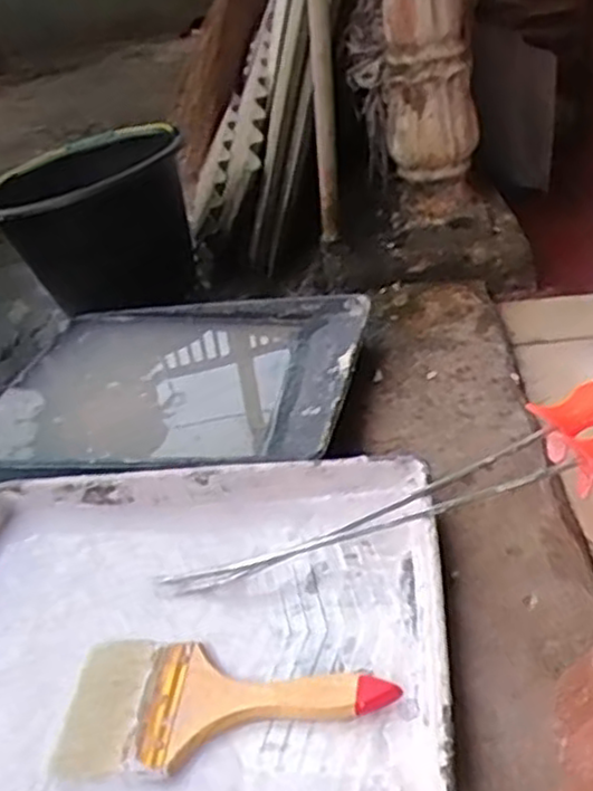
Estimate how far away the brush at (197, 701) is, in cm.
47.5
